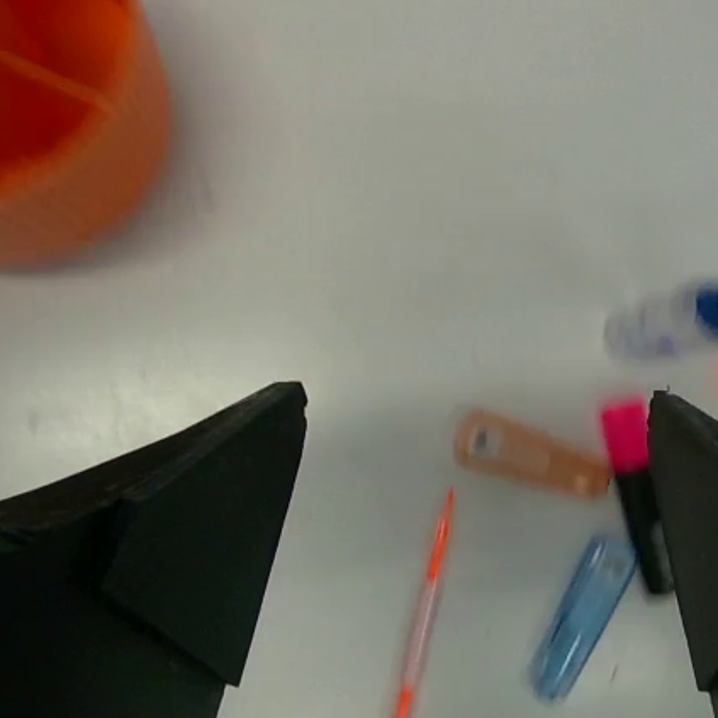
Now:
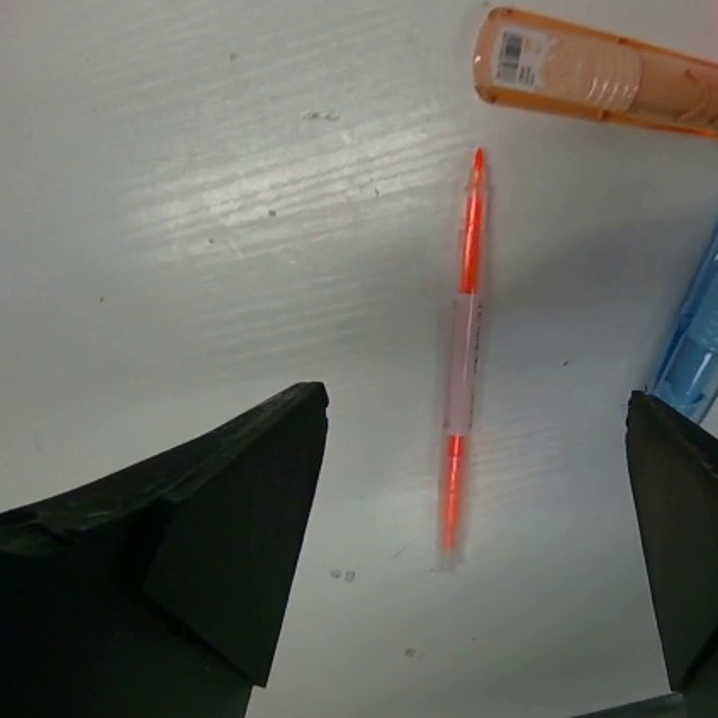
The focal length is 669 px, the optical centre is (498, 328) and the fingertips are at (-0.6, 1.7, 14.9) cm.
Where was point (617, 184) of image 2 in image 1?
[530, 518]
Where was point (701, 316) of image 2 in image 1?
[578, 606]
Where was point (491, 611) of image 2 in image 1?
out of view
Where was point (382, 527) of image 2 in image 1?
out of view
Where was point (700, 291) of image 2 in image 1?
[578, 588]
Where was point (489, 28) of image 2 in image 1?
[468, 422]
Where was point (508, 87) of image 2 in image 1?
[478, 454]
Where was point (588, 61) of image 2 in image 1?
[523, 447]
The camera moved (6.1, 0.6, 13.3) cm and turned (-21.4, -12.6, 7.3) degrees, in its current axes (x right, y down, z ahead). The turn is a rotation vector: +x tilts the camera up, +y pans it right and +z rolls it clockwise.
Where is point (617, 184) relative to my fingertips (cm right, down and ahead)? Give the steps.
Same point in image 1: (530, 518)
Lens distortion: small
With the camera's turn undone = (530, 518) rotated by (21.4, 12.6, -7.3) degrees = (688, 250)
Disparity in x = 688 − 617 = 71 px
Pixels from centre = 688 − 498 = 190 px
Depth = (focal length × move right − pixels from centre × move ahead) / disparity = (669 × 6.1 − 190 × 13.3) / 71 = (4080.9 − 2527) / 71 = 1553.9 / 71 = 21.9 cm
Right of the camera = (x − centre x) × depth / focal length = (617 − 498) × 21.9 / 669 = 3.9 cm
Down from the camera = (y − centre y) × depth / focal length = (184 − 328) × 21.9 / 669 = -4.7 cm
Offset = (right, down, depth) − fingertips = (3.9, -4.7, 21.9) − (-0.6, 1.7, 14.9) = (4.5, -6.4, 7.0) cm
Is that point where the fingertips would close? no
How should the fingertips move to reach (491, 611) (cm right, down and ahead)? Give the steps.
Same point in image 1: out of view, so can't triangulate
Estimated depth ≈ 24.8 cm
Right of the camera = (x − centre x) × depth / focal length = (491 − 498) × 24.8 / 669 = -0.3 cm
Down from the camera = (y − centre y) × depth / focal length = (611 − 328) × 24.8 / 669 = 10.5 cm
Offset = (right, down, depth) − fingertips = (-0.3, 10.5, 24.8) − (-0.6, 1.7, 14.9) = (0.3, 8.8, 9.9) cm
Is that point where the fingertips would close? no
